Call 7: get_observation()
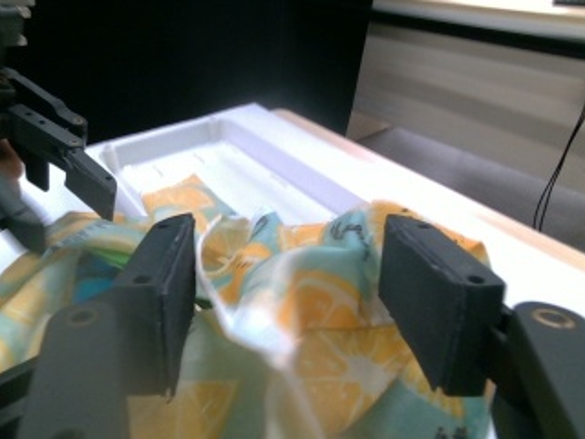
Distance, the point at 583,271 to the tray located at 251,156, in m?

0.398 m

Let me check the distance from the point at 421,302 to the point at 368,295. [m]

0.026 m

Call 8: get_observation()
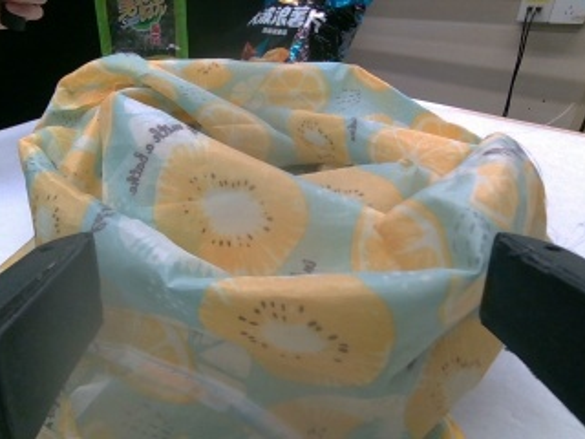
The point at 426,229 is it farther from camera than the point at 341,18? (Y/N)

N

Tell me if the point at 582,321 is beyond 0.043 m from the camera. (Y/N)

Y

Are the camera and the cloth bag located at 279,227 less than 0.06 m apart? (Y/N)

N

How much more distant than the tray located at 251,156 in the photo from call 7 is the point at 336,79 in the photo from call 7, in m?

0.833 m

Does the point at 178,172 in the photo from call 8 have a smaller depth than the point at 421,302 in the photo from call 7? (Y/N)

N

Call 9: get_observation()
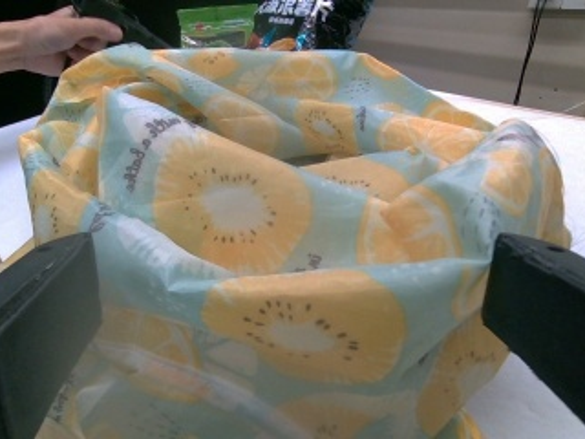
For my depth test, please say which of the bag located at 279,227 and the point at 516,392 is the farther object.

The point at 516,392

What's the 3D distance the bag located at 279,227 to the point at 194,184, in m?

0.026 m

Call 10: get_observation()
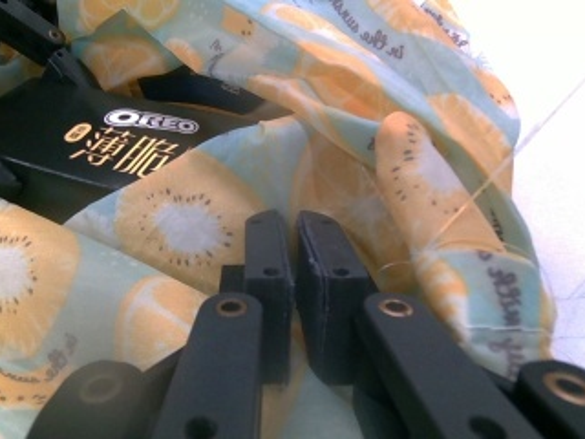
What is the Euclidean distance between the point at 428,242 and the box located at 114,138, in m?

0.117 m

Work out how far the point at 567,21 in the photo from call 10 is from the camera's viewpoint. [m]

0.297 m

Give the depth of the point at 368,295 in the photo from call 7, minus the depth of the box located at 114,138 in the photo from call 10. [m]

-0.034 m

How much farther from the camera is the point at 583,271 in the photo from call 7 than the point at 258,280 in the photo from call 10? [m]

0.333 m

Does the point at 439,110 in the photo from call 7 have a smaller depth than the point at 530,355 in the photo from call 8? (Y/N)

N

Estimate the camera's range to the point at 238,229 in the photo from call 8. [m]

0.110 m

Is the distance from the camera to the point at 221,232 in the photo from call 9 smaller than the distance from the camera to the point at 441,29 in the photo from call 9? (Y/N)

Y

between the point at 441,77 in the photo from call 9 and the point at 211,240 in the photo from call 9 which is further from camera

The point at 441,77 in the photo from call 9

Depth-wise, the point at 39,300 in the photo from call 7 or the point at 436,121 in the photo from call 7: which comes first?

The point at 39,300 in the photo from call 7

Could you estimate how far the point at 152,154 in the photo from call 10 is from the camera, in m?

0.130 m

